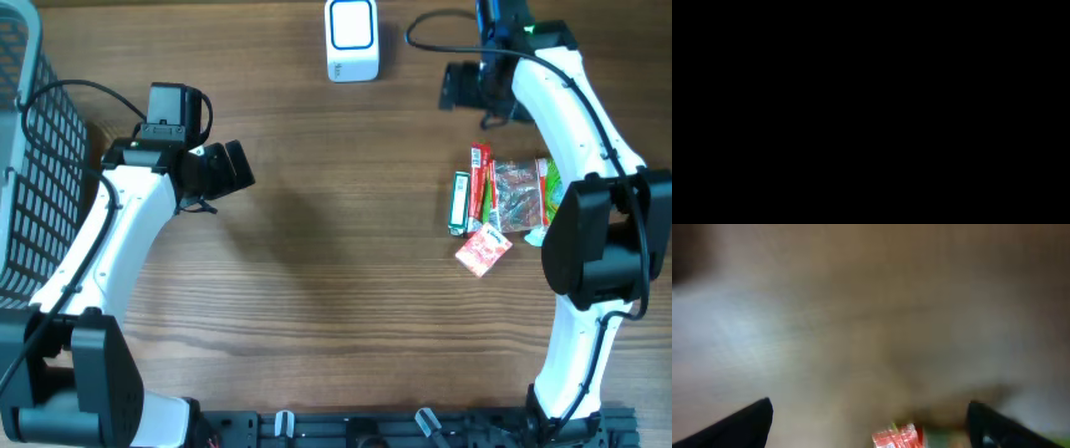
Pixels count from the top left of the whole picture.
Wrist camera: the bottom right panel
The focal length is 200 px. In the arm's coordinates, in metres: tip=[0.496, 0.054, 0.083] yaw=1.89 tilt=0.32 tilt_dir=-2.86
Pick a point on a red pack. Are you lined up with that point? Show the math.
Red pack: pixel (897, 437)
Spot straight below the gripper: (867, 361)
Offset right in the picture ≈ 0.029 m
Offset up in the picture ≈ -0.073 m
Picture right, in the arm's axes = (cos(yaw), sin(yaw)) = (cos(1.89), sin(1.89)) = (-0.314, 0.949)
Picture up, in the arm's axes = (-sin(yaw), cos(yaw)) = (-0.949, -0.314)
Move = offset right × picture right + offset up × picture up = 0.029 × (-0.314, 0.949) + (-0.073) × (-0.949, -0.314) = (0.060, 0.050) m
Goal = tip + move = (0.496, 0.054) + (0.060, 0.050) = (0.556, 0.104) m
Distance to move = √(0.060² + 0.050²) = 0.078 m
Lined up (within 0.02 m)? 0.078 ≥ 0.02, so no
